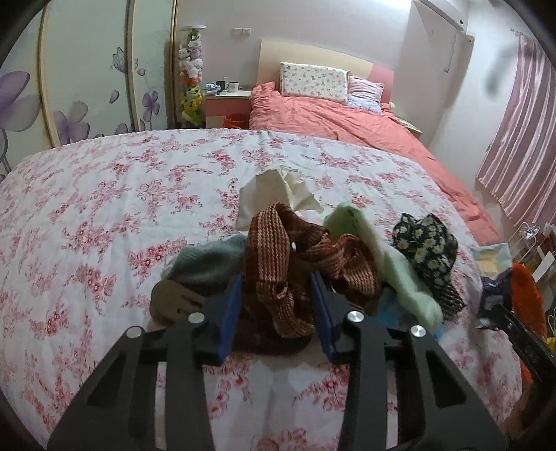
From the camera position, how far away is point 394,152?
1.141 m

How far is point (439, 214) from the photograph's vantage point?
26.6 cm

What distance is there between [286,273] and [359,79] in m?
2.347

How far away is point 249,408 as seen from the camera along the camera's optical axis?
0.095m

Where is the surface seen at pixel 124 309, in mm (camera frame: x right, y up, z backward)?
(-115, -63, -122)

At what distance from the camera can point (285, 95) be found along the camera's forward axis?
1.612m

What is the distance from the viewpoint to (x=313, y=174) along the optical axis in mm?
276

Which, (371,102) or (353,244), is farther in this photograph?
(371,102)

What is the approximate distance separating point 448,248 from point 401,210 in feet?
0.415

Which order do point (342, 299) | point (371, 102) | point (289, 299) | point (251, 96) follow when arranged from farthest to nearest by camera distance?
point (371, 102), point (251, 96), point (289, 299), point (342, 299)

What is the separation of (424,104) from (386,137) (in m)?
1.638

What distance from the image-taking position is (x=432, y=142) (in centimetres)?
236.0

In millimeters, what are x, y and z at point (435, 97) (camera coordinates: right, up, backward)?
(2105, 1729, -1861)

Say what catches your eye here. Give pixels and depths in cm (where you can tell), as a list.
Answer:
- flower-painted wardrobe (87, 80)
- pale green towel (393, 264): 12.1 cm
- brown slipper (174, 302): 11.1 cm
- brown plaid cloth (285, 264): 11.6 cm
- crumpled white tissue (278, 194): 16.0 cm

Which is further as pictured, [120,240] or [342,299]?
[120,240]

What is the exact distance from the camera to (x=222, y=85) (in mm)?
1651

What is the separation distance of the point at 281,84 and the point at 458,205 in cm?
164.8

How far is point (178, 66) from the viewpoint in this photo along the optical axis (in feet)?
4.681
